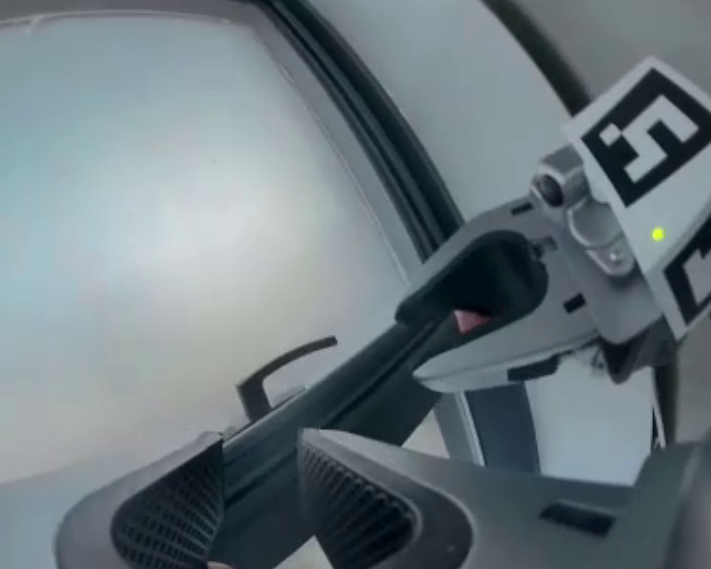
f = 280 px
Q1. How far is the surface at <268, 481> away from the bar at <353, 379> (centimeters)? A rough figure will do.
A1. 15 cm.

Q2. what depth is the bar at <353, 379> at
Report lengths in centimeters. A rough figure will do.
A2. 32 cm.

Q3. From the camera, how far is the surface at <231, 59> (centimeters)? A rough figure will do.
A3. 44 cm.

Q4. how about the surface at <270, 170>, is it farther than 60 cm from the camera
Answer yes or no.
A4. No.

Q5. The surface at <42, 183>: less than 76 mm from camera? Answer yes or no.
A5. No.

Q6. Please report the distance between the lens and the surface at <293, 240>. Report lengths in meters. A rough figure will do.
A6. 0.40 m.

